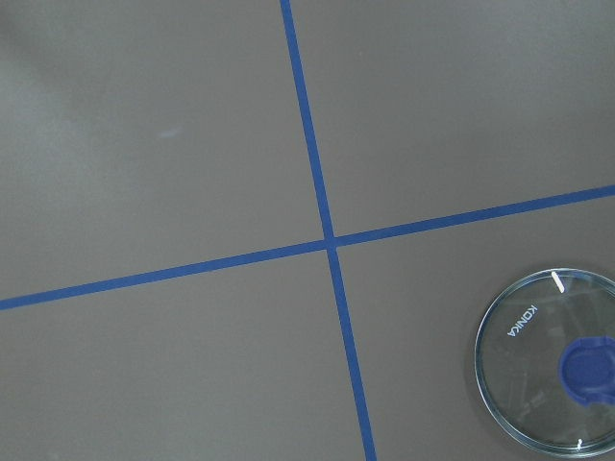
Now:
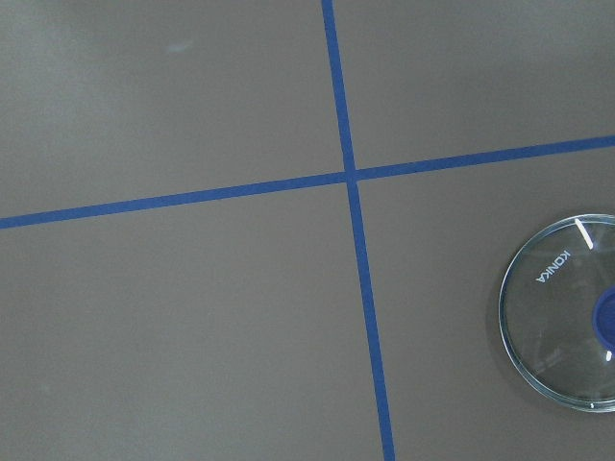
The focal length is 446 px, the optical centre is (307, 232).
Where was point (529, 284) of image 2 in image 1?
[502, 337]
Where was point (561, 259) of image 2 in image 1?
[529, 314]
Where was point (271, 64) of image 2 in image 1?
[252, 145]
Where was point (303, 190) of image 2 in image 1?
[287, 259]
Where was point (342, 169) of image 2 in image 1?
[322, 237]
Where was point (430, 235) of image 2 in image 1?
[406, 295]
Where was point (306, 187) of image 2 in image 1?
[289, 256]
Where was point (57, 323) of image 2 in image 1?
[64, 394]
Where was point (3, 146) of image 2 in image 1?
[11, 231]
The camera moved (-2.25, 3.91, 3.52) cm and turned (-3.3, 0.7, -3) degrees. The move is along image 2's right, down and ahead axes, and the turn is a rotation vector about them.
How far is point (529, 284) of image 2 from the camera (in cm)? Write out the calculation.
Same point in image 1: (502, 337)
Lens distortion: small
Corrected for the turn = (502, 337) rotated by (3.3, -0.7, 3) degrees = (488, 319)
Disparity in x = 488 - 529 = -41 px
Pixels from centre = 488 - 307 = 181 px
Depth = (focal length · move right - pixels from centre · move ahead) / disparity = (446 · (-2.25) - 181 · 3.52) / (-41) = (-1003.5 - 637.12) / (-41) = -1640.62 / (-41) = 40.0 cm
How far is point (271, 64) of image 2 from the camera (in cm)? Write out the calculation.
Same point in image 1: (252, 145)
Lens distortion: small
Corrected for the turn = (252, 145) rotated by (3.3, -0.7, 3) degrees = (251, 115)
Disparity in y = 115 - 64 = 51 px
Pixels from centre = 115 - 232 = -117 px
Depth = (focal length · move down - pixels from centre · move ahead) / disparity = (446 · 3.91 - (-117) · 3.52) / 51 = (1743.86 - (-411.84)) / 51 = 2155.7 / 51 = 42.3 cm
